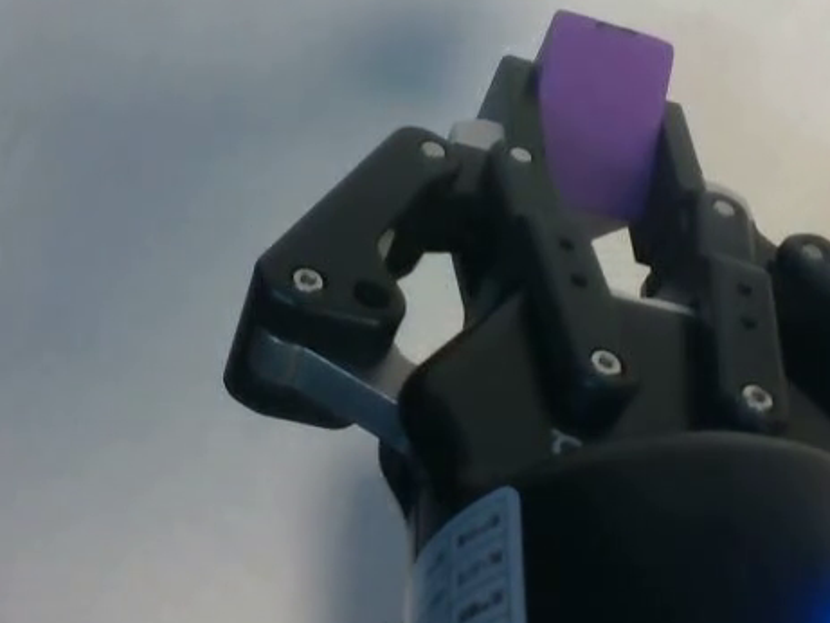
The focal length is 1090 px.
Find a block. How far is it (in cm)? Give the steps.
Pixel: (604, 110)
Endpoints: (539, 107), (660, 129)
Span in the image = sqrt((660 - 539)^2 + (129 - 107)^2) = 123 px
Physical span: about 2.4 cm
Distance from the camera = focal length * physical span / span in the image = 1090 * 2.4 / 123 = 21.3 cm
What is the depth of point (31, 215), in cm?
35.7
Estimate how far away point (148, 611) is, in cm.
48.6
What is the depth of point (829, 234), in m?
0.362
